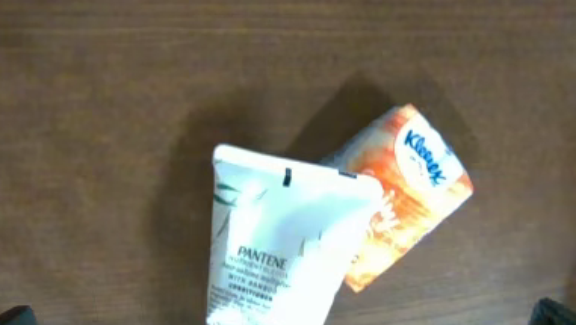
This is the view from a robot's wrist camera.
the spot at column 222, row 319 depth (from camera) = 19.7 centimeters.
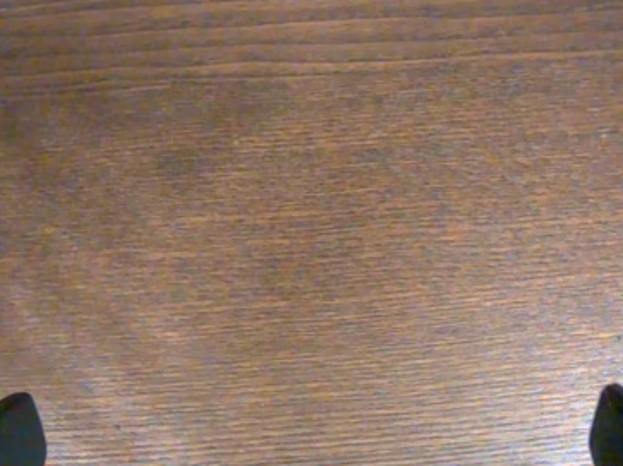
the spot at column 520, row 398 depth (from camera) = 18.4 centimeters.
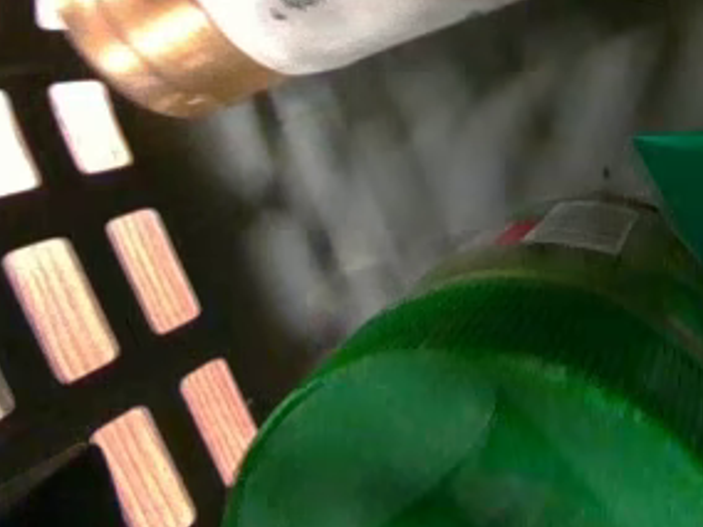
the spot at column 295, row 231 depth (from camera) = 18.5 centimeters.
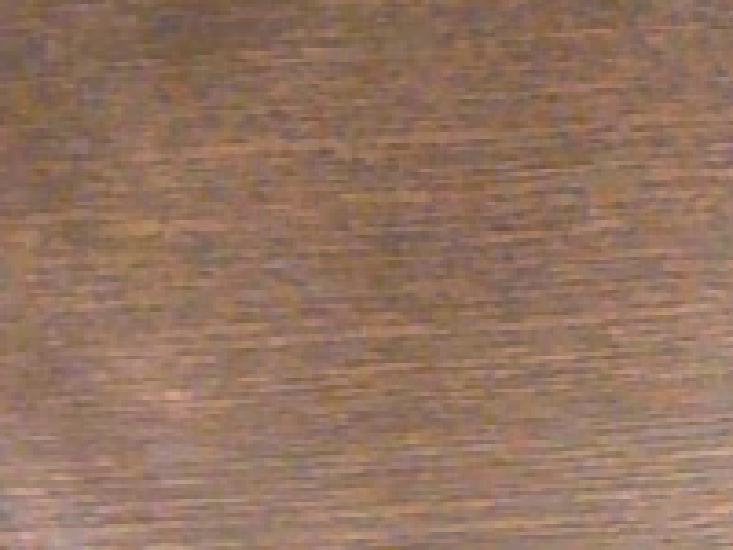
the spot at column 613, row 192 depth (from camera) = 18.0 centimeters.
